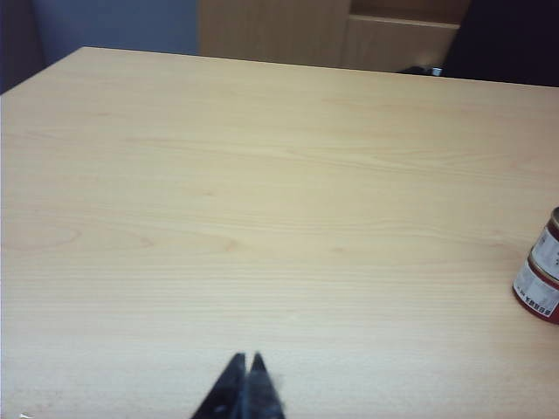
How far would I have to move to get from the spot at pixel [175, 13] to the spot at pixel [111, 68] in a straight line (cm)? 119.6 cm
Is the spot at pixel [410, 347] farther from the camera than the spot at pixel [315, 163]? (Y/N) N
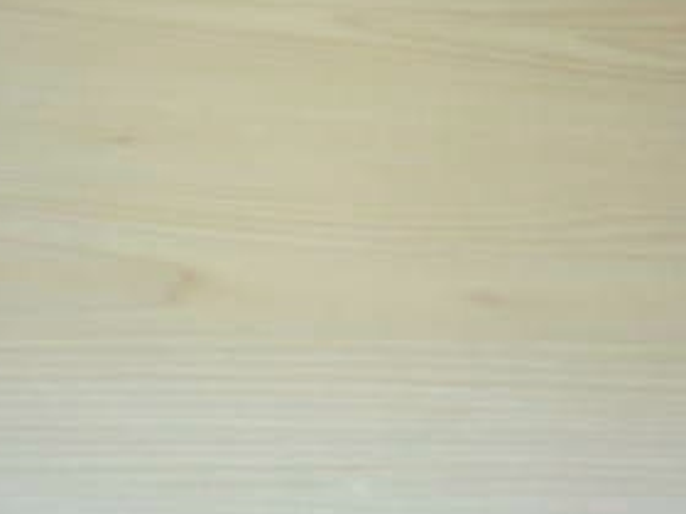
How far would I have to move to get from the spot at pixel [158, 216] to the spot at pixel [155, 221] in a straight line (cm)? 0.3 cm
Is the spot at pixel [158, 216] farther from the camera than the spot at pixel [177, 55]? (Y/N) N
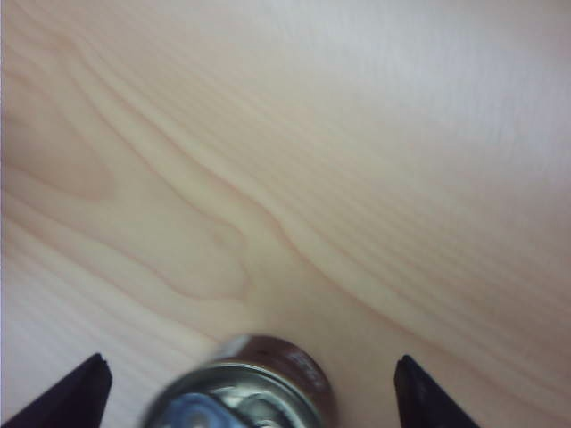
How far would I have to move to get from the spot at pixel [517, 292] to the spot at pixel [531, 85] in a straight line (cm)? 7.4 cm
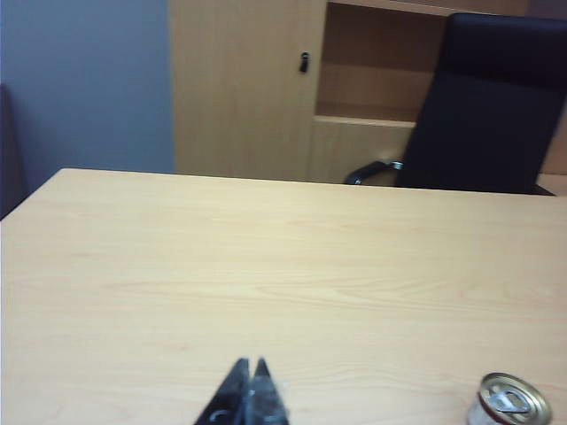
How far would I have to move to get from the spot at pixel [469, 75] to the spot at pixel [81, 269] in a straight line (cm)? 136.0 cm
